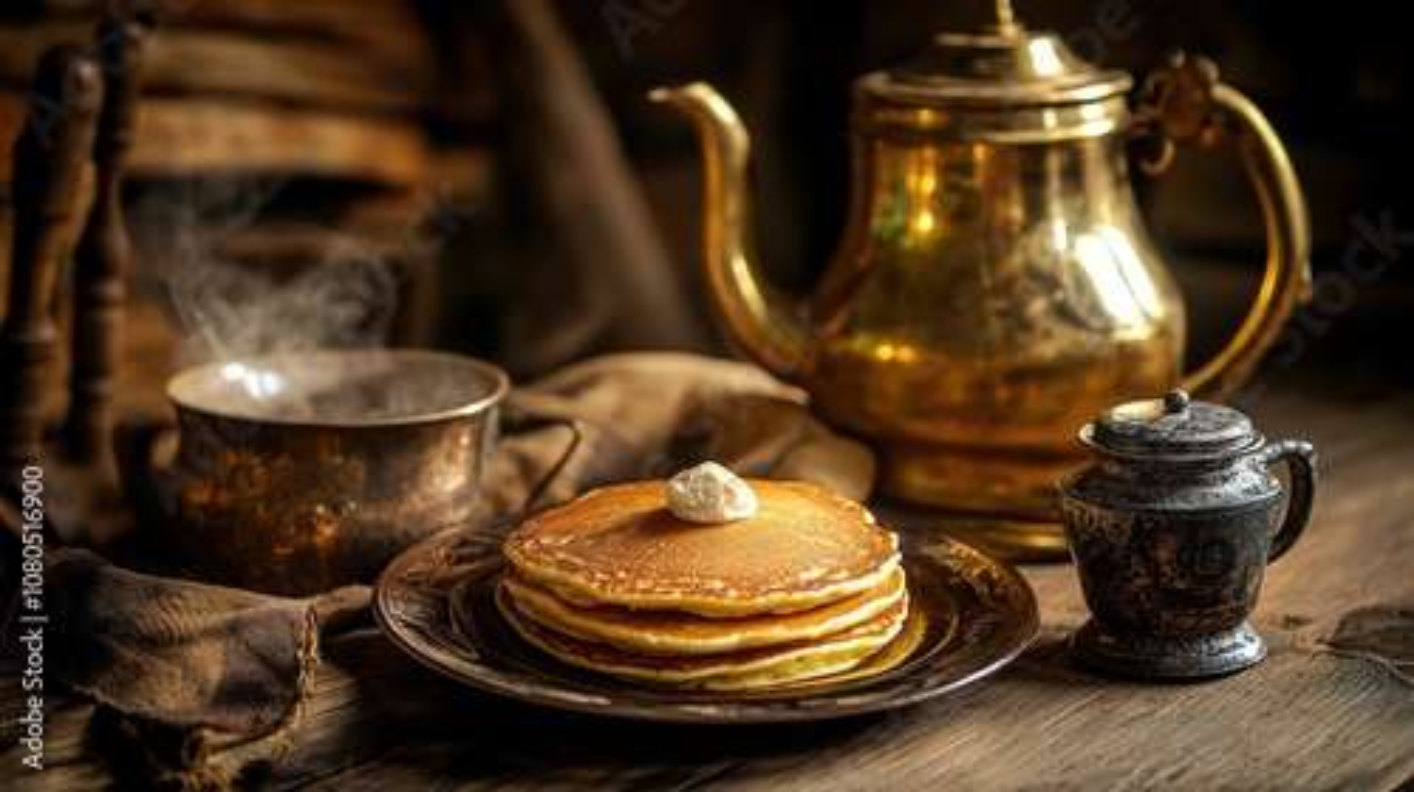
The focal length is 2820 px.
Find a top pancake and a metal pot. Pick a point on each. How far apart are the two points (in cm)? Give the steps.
Top pancake: at (705, 552), depth ~ 88.0 cm
Metal pot: at (323, 462), depth ~ 94.9 cm
Difference across the image ~ 13.1 cm
Depth difference = 94.9 - 88.0 = 6.9 cm
Distance = sqrt(difference across the image**2 + depth difference**2) = sqrt(13.1**2 + 6.9**2) = 14.8 cm
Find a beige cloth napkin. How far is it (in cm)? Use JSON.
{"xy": [671, 428], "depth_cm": 114.1}
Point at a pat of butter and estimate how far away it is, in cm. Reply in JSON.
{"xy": [711, 496], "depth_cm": 90.0}
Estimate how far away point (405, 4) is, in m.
1.45
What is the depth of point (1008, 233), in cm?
103.4
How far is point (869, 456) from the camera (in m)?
1.08
